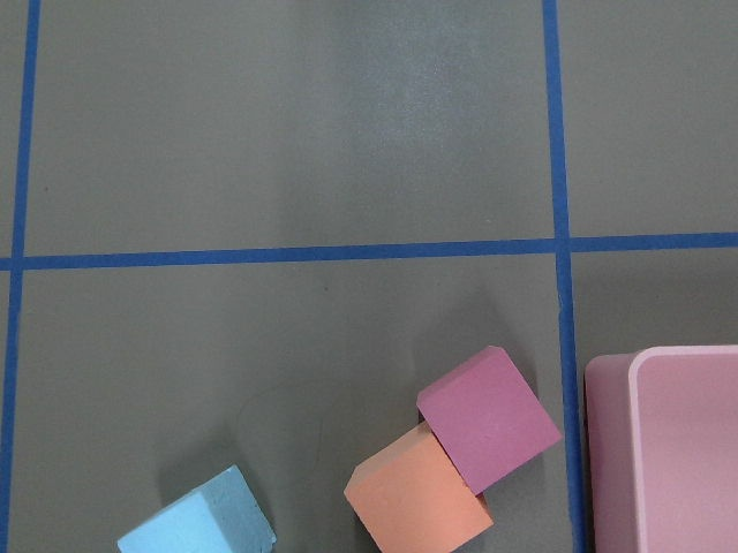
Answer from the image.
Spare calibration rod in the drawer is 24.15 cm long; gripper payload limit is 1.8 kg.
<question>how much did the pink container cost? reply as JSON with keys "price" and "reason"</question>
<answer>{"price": null, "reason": "can't tell the price from a photo"}</answer>
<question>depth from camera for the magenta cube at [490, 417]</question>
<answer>30.6 cm, roughly.</answer>
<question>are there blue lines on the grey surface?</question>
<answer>Yes, there are</answer>
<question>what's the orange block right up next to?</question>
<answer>The magenta block</answer>
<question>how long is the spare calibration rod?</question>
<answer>24.15 cm</answer>
